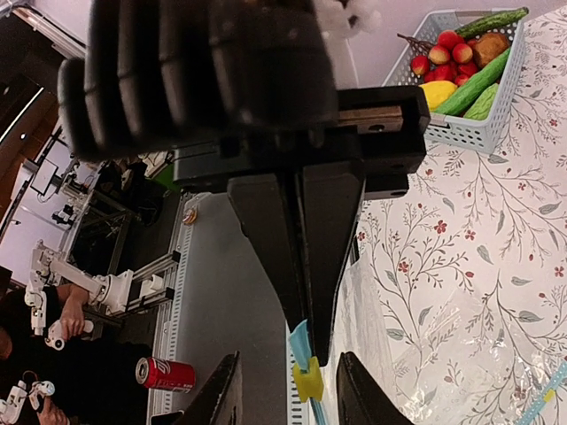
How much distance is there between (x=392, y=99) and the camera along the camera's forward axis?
0.097m

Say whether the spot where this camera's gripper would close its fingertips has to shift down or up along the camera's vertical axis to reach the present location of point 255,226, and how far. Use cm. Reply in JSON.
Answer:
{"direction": "up", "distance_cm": 4.7}

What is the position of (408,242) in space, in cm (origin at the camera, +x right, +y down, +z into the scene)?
(17.8, 4.4, 40.7)

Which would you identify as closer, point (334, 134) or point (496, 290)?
point (334, 134)

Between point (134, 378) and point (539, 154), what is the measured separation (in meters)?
1.115

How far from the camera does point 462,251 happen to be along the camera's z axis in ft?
1.138

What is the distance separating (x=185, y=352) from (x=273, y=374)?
26.6cm

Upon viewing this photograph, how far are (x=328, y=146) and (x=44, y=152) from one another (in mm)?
4072

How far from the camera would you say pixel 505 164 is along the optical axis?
0.351m

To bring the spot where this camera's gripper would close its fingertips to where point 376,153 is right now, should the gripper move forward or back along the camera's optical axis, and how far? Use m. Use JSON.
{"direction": "forward", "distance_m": 0.018}

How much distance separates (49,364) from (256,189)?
1.036 meters

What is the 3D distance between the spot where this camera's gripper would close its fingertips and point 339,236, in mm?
47

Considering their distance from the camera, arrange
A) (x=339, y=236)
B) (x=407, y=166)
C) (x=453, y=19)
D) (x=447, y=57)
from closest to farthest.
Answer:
(x=339, y=236) → (x=407, y=166) → (x=447, y=57) → (x=453, y=19)

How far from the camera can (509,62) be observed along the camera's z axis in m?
0.317

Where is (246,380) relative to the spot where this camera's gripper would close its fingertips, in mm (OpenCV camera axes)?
(-67, 242, 373)

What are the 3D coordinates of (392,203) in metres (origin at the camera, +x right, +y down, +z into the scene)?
(0.169, -0.013, 0.456)

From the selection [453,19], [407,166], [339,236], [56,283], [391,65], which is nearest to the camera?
[339,236]

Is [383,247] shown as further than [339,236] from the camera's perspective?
Yes

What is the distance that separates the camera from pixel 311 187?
0.316ft

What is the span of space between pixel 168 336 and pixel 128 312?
29.4 centimetres

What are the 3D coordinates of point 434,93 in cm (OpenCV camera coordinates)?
(24.4, -19.2, 42.5)

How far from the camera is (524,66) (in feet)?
1.242

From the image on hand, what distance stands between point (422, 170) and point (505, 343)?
0.944 feet

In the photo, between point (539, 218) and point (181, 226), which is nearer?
point (539, 218)

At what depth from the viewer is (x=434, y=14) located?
0.474 meters

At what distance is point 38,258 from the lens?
0.692 m

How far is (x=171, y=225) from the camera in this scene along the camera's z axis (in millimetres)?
2678
